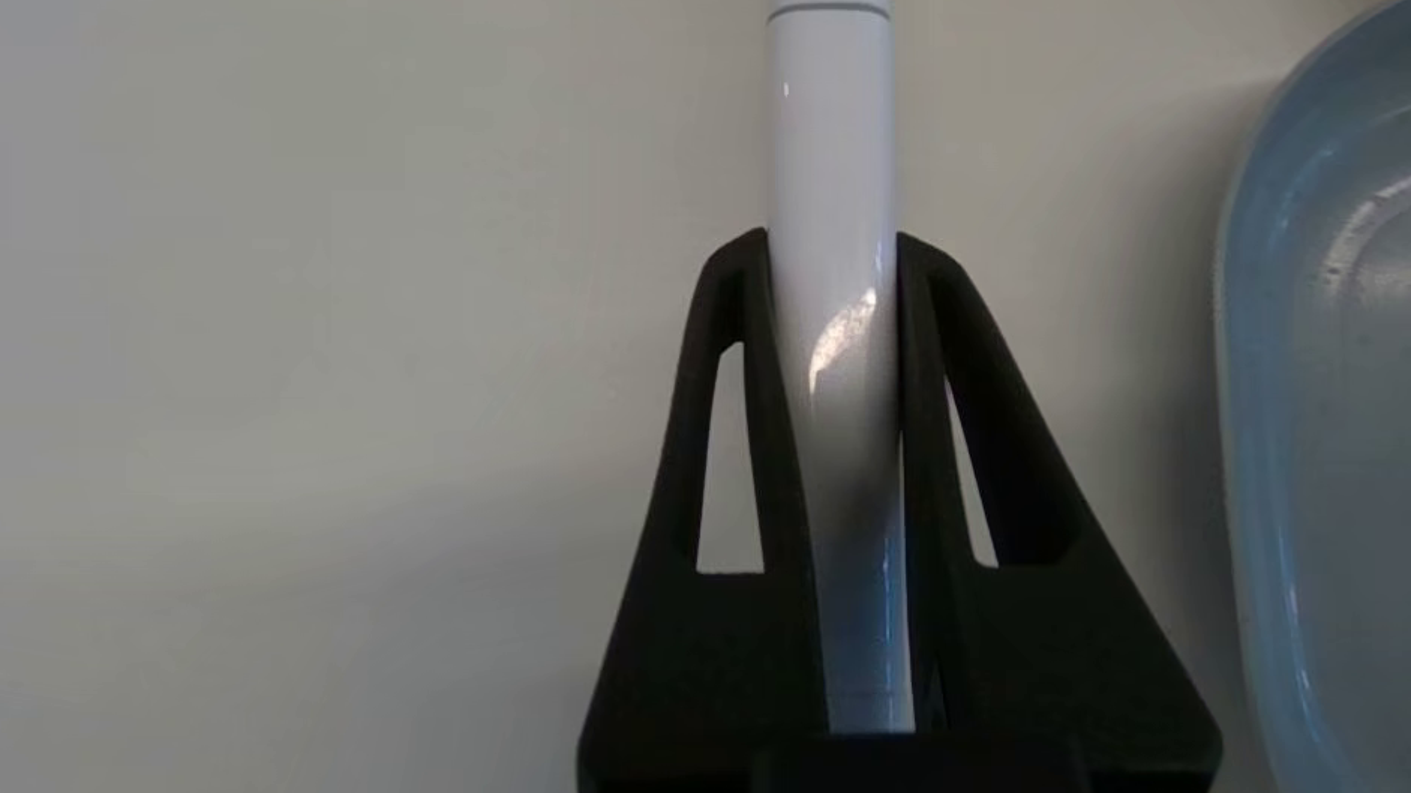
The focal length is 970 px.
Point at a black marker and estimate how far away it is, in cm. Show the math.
Position in the image: (831, 119)
Opposite edges: (770, 247), (896, 244)
Span in pixels = √((896 - 770)² + (247 - 244)²) = 126 px
Actual span ≈ 1.5 cm
Distance = focal length × actual span / span in pixels = 970 × 1.5 / 126 = 11.5 cm
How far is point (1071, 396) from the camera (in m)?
0.149
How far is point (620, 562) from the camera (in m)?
0.151
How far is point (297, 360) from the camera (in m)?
0.161
